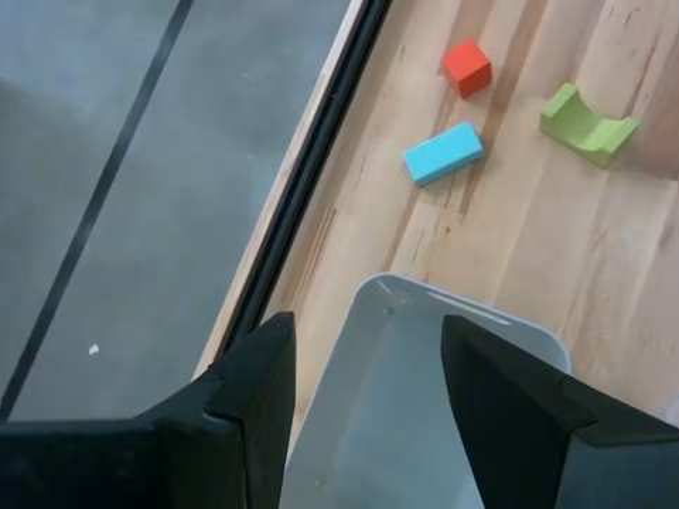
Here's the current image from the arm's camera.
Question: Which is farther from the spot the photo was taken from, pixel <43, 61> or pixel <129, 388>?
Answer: Pixel <43, 61> is more distant.

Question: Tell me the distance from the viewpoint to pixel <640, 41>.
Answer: Approximately 0.36 meters.

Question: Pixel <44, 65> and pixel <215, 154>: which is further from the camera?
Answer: Pixel <44, 65> is further.

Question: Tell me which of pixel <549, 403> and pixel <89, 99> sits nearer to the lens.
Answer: Closer: pixel <549, 403>

